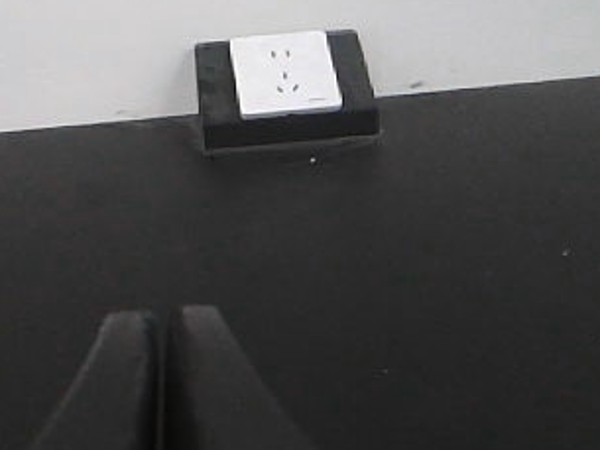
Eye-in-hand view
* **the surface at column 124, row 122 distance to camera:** 860 mm
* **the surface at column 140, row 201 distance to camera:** 719 mm
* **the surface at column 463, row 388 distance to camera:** 523 mm
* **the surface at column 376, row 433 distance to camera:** 491 mm
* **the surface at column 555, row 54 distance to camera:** 911 mm
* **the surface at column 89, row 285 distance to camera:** 616 mm
